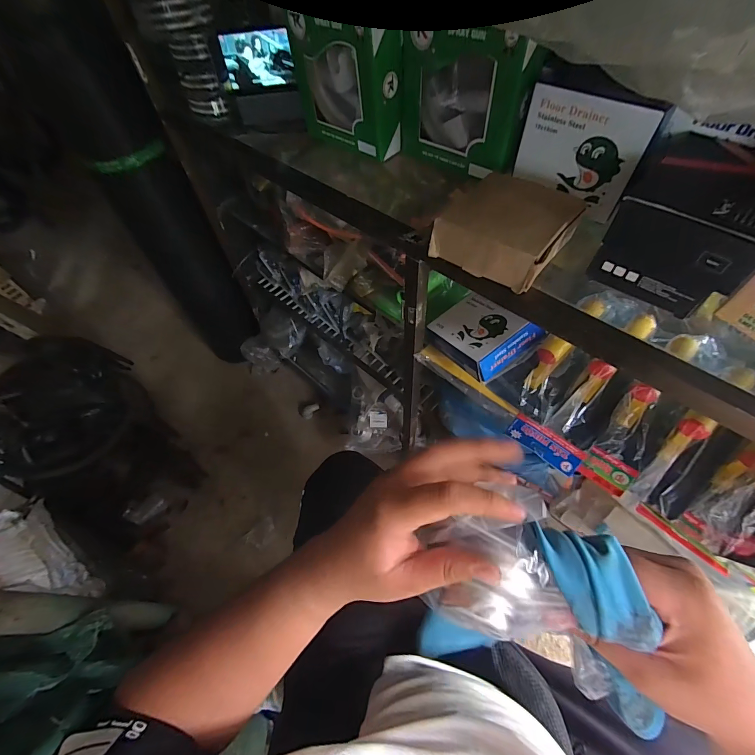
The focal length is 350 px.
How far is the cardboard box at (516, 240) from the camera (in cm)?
41.8
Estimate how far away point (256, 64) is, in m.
0.611
